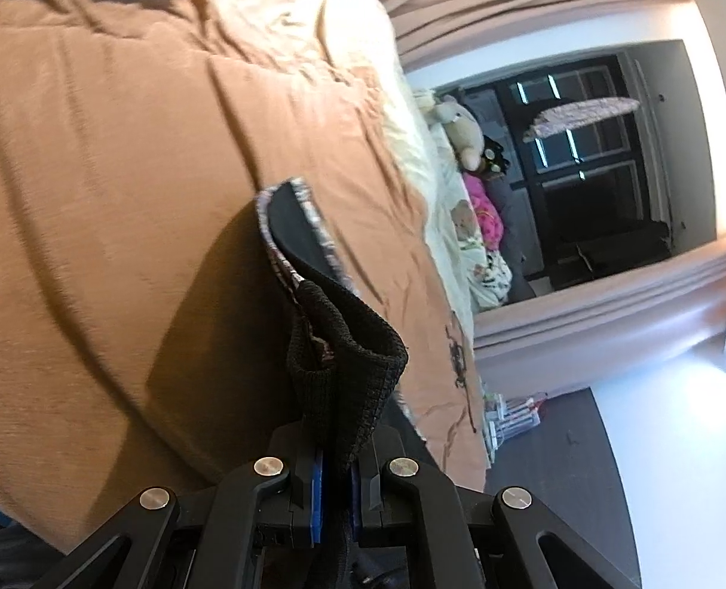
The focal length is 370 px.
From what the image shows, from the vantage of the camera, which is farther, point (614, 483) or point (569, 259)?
point (569, 259)

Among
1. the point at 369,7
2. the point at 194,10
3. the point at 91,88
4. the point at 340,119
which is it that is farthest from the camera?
the point at 369,7

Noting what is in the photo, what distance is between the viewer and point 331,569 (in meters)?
0.10

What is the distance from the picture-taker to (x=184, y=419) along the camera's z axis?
173mm

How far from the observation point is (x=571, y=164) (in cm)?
218.2

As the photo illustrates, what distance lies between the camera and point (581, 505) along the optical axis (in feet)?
4.53

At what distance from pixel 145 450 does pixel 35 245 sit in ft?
0.36

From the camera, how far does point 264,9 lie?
0.43 m

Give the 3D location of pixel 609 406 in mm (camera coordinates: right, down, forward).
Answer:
(1527, 672, 1791)

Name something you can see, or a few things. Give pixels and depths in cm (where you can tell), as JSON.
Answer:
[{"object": "dark window", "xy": [596, 170]}, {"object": "blanket", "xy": [28, 182], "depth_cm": 10.9}]

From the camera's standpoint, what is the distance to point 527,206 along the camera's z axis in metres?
2.39

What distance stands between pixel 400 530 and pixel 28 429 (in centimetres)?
14.3

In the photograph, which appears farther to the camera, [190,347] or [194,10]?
[194,10]

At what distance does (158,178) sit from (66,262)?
0.307 ft

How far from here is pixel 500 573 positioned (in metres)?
0.05

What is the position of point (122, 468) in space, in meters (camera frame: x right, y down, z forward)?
(-0.109, 0.082, 0.128)

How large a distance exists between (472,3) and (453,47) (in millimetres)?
238

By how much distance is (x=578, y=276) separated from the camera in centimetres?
220.5
